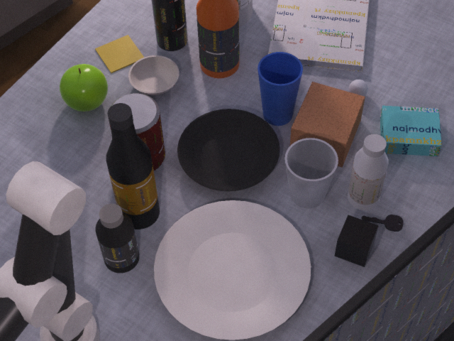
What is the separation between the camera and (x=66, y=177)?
4.082ft

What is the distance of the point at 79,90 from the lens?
1264 mm

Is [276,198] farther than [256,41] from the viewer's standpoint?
No

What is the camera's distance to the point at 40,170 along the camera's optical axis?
2.811ft

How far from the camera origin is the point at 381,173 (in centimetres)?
113.1

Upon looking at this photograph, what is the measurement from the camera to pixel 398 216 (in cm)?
119.0

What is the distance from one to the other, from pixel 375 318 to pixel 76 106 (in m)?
0.738

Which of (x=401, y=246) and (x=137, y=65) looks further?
(x=137, y=65)

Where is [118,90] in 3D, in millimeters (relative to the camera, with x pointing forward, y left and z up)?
(1341, 177, 130)

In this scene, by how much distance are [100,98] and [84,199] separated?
1.441ft

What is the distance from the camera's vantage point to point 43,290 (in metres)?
0.876

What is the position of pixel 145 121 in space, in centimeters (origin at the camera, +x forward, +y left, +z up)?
(116.3, 11.5, 7.0)

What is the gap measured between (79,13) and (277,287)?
67.40 inches

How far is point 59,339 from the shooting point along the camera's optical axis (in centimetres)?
104.0

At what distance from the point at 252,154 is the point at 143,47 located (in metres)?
0.293

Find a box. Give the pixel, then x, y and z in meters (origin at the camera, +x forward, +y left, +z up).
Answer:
(411,130), at (1.248, -0.280, 0.061)

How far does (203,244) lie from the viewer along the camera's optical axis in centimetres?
116.9

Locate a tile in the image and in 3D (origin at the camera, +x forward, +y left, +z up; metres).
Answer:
[119, 53], at (1.384, 0.181, 0.197)

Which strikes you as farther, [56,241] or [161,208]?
[161,208]
